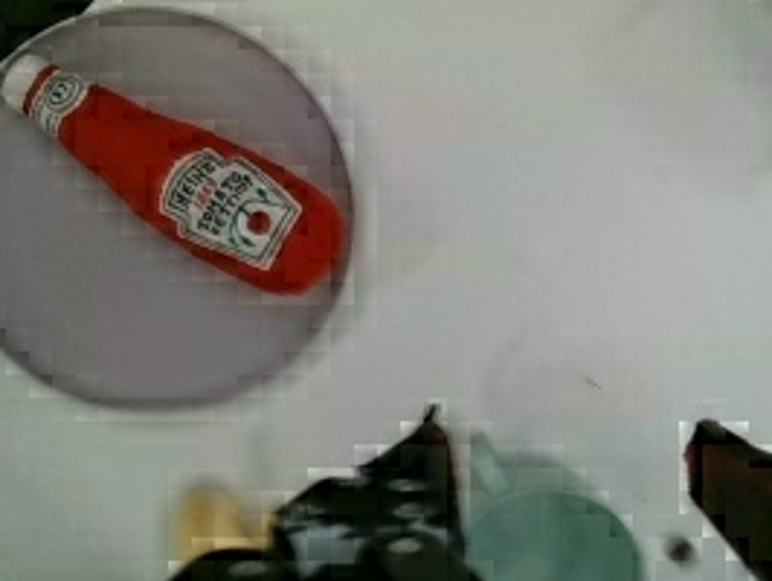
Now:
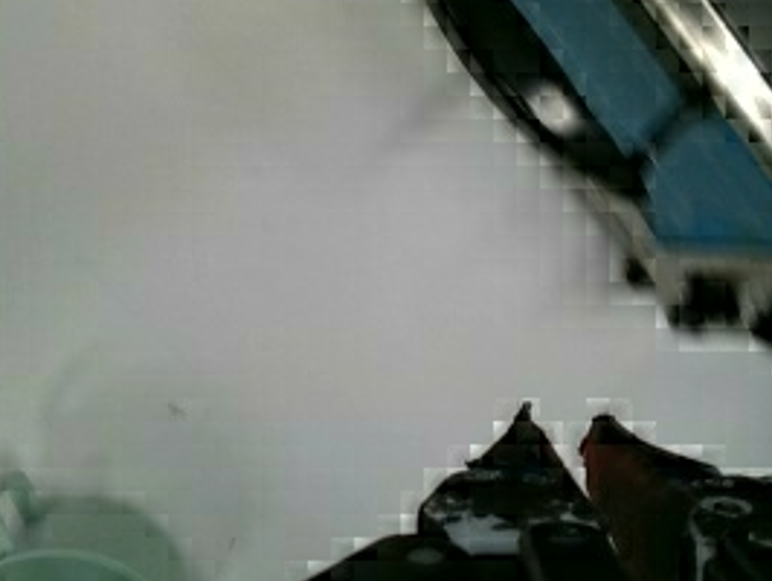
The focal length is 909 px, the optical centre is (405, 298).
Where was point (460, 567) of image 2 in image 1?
on the gripper
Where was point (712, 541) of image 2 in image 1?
on the gripper
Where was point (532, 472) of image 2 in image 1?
on the gripper
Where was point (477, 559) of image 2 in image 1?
on the gripper
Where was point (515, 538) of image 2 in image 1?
on the gripper
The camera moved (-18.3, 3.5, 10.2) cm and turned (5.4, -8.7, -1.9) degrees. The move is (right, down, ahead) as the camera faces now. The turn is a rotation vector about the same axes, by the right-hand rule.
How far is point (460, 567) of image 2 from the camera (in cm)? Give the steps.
Same point in image 1: it moves with the camera, so can't triangulate
Depth ~ 11.0 cm
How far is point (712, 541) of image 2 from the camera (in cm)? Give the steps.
Same point in image 1: it moves with the camera, so can't triangulate
Depth ~ 12.1 cm
